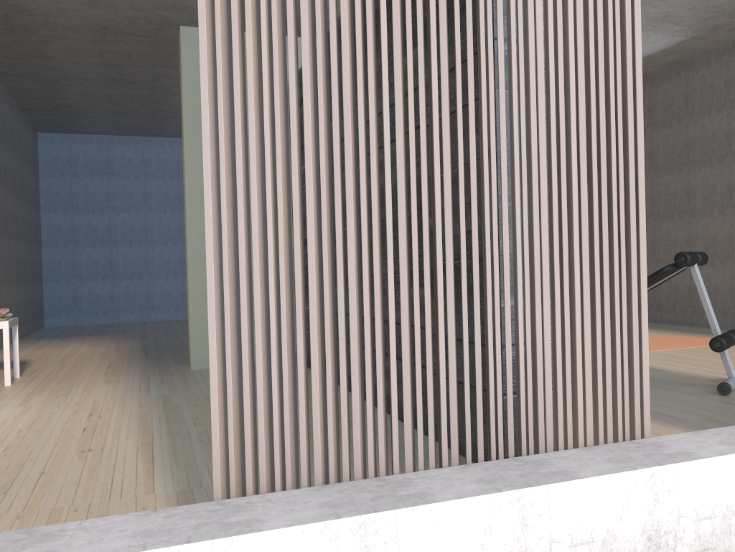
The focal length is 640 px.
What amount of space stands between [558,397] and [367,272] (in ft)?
1.90

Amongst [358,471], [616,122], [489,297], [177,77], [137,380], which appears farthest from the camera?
[177,77]

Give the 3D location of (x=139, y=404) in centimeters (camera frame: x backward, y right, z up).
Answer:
(-349, -125, -70)

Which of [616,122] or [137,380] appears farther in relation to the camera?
[137,380]

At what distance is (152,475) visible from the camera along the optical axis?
2252mm

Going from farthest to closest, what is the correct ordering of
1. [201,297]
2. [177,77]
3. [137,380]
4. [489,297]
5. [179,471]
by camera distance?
[177,77], [201,297], [137,380], [179,471], [489,297]

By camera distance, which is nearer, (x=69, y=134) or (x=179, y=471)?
(x=179, y=471)

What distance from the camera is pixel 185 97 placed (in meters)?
4.66

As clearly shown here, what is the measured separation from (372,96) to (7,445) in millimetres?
2320

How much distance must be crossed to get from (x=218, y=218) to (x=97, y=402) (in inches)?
107

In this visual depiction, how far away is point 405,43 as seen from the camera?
275 cm

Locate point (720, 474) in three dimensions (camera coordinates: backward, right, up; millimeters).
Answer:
(-1445, 801, -449)

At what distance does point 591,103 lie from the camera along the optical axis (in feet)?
5.18

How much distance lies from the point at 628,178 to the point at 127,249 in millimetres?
8897

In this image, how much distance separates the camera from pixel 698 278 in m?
3.54

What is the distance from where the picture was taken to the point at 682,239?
672 centimetres

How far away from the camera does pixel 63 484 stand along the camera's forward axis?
2186 millimetres

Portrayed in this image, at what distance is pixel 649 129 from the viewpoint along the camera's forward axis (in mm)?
7108

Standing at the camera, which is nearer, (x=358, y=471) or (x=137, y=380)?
(x=358, y=471)

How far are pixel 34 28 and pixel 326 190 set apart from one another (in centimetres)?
508

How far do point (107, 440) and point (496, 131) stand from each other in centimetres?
205

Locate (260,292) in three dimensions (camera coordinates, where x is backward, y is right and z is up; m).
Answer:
(-1.31, -0.22, -0.03)

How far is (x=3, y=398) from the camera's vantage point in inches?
148
